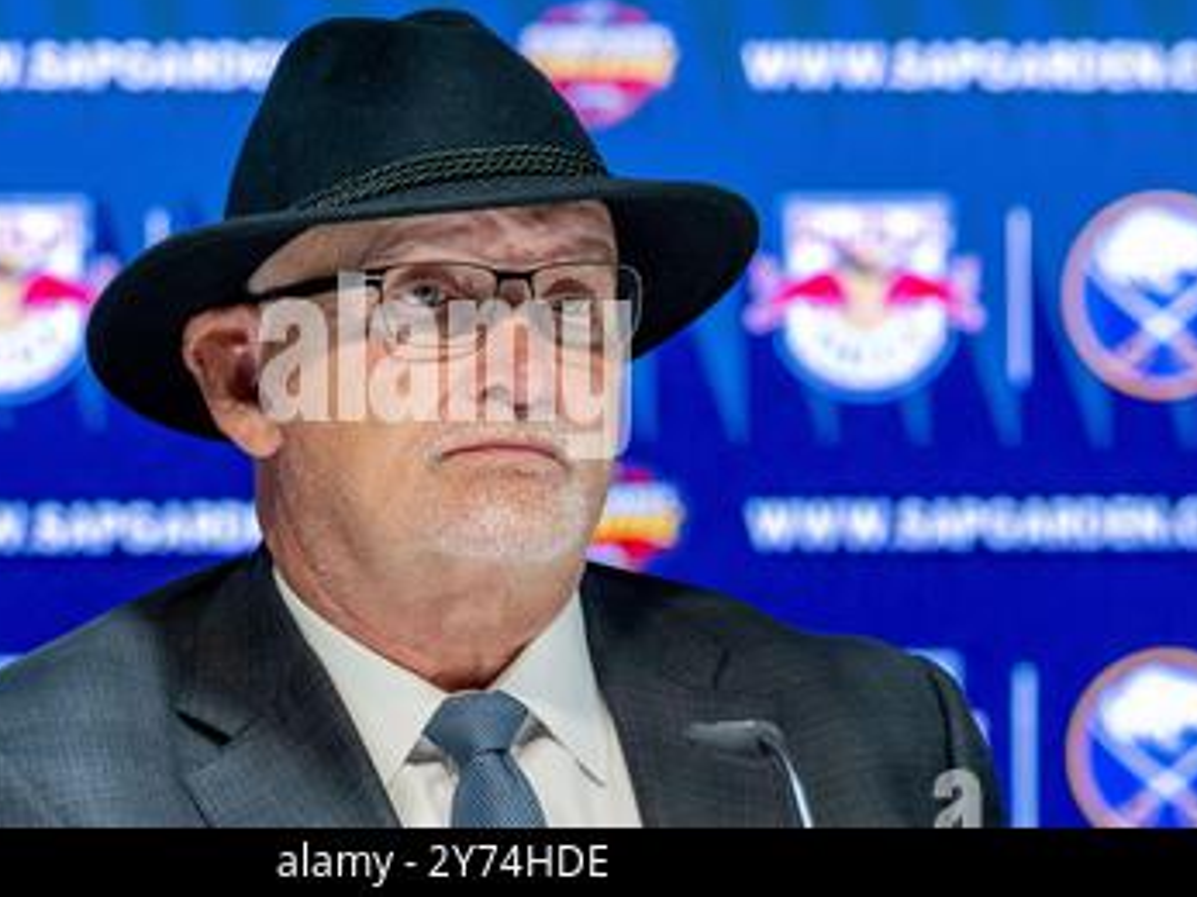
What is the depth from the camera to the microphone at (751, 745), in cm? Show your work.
Opposite edges: (690, 725), (814, 826)
Real span across the view ≈ 6.0 cm
Apparent span = √((814 - 690)² + (826 - 725)²) = 160 px
Focal length ≈ 8330 px
Depth = focal length · real span / apparent span = 8330 · 6.0 / 160 = 312.4 cm
